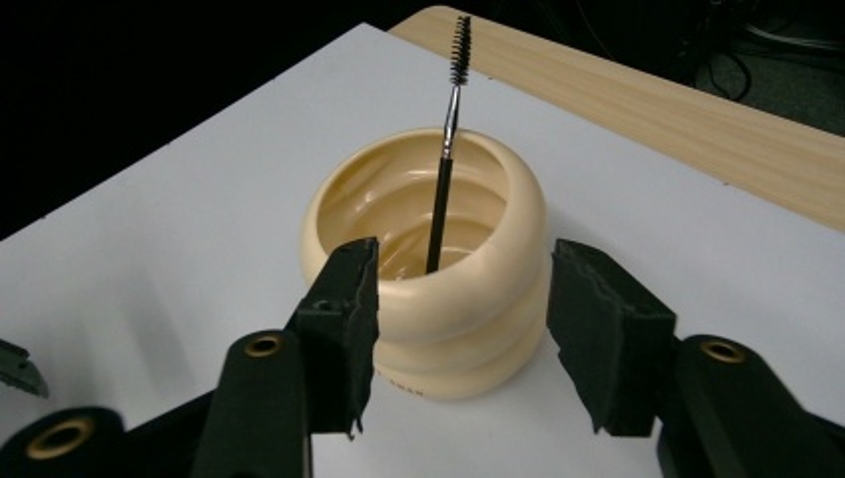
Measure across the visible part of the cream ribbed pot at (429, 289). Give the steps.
Physical size ~ 12.6 cm
Edge pixels: (358, 152), (527, 360)
Apparent size = sqrt((527 - 358)**2 + (360 - 152)**2) = 268 px
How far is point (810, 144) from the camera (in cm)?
29.4
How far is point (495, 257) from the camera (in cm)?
15.2
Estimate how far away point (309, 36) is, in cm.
49.7
